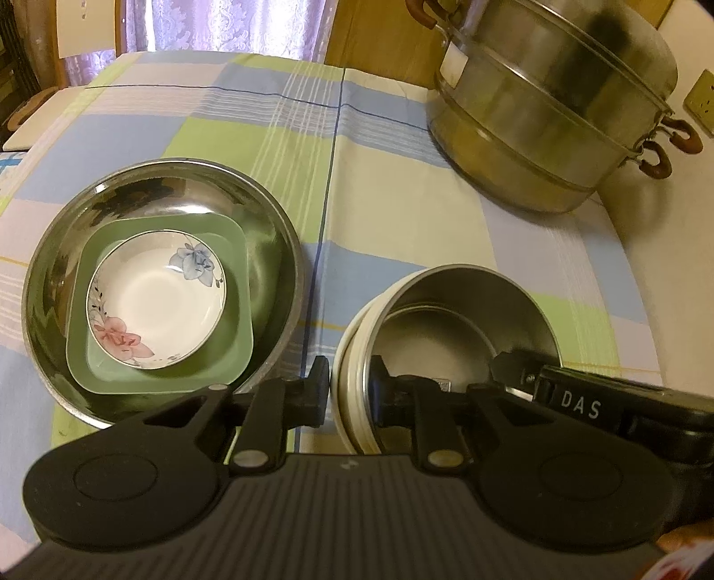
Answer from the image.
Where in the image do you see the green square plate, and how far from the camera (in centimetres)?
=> [232, 352], 20.7 cm
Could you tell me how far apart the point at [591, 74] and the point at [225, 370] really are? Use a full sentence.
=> Measured point to point, the point at [591, 74] and the point at [225, 370] are 38.0 cm apart.
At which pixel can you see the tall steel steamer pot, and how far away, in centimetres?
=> [549, 111], 23.9 cm
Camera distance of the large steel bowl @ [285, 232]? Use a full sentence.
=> The distance between the lens and the large steel bowl @ [285, 232] is 23.1 cm.
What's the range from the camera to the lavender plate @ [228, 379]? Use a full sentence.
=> I don't see the lavender plate anywhere in the frame.
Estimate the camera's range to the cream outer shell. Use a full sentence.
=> The distance from the camera to the cream outer shell comes out to 19.5 cm.
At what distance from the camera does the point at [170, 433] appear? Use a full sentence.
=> The z-distance from the camera to the point at [170, 433] is 6.2 cm.
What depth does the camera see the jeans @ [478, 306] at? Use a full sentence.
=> I'd need a view that shows the jeans, and this one doesn't.
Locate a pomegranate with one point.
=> I don't see a pomegranate.
